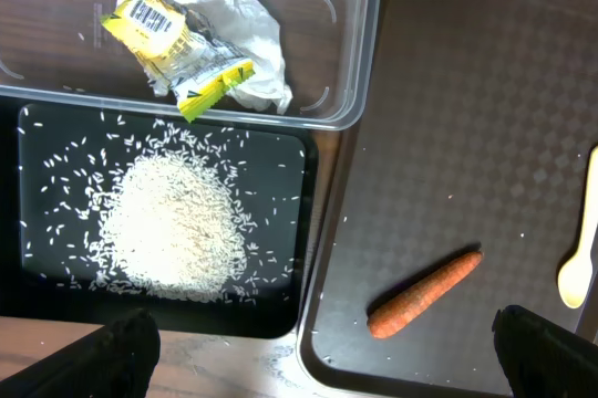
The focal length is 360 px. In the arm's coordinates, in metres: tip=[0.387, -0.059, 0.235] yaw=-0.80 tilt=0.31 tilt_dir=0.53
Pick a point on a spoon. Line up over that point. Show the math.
Spoon: at (576, 271)
Spot straight below the gripper: (302, 195)
Offset right in the image ≈ 0.272 m
Offset up in the image ≈ -0.075 m
Image right, in the arm's axes = (cos(yaw), sin(yaw)) = (cos(-0.80), sin(-0.80)) = (0.697, -0.717)
Image up, in the arm's axes = (-sin(yaw), cos(yaw)) = (0.717, 0.697)
Move = offset right × image right + offset up × image up = 0.272 × (0.697, -0.717) + (-0.075) × (0.717, 0.697) = (0.136, -0.247) m
Target = tip + move = (0.387, -0.059) + (0.136, -0.247) = (0.523, -0.306) m
Length of the move = √(0.136² + (-0.247)²) = 0.282 m
Lined up to begin with (within 0.02 m)? 0.282 ≥ 0.02, so no
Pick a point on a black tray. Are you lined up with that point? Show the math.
Black tray: at (516, 81)
Spot straight below the gripper: (302, 195)
Offset right in the image ≈ 0.194 m
Offset up in the image ≈ 0.107 m
Image right, in the arm's axes = (cos(yaw), sin(yaw)) = (cos(-0.80), sin(-0.80)) = (0.697, -0.717)
Image up, in the arm's axes = (-sin(yaw), cos(yaw)) = (0.717, 0.697)
Move = offset right × image right + offset up × image up = 0.194 × (0.697, -0.717) + 0.107 × (0.717, 0.697) = (0.212, -0.065) m
Target = tip + move = (0.387, -0.059) + (0.212, -0.065) = (0.599, -0.124) m
Length of the move = √(0.212² + (-0.065)²) = 0.222 m
Lined up (within 0.02 m)? 0.222 ≥ 0.02, so no
